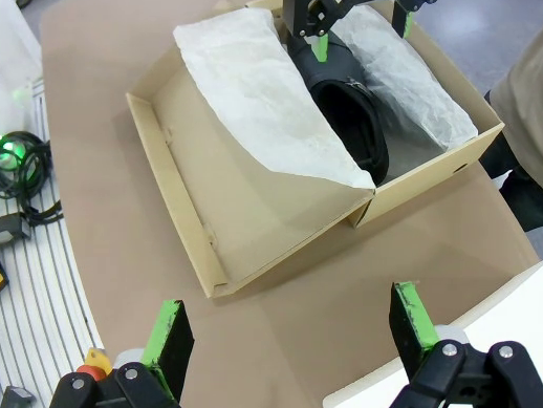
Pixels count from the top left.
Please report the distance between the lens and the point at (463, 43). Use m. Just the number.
1.629
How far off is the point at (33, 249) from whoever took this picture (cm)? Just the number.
104.3
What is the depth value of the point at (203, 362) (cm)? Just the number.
55.8
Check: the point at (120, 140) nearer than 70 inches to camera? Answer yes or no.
yes
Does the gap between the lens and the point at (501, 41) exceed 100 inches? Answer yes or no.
no
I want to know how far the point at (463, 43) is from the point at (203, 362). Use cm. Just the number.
183.8
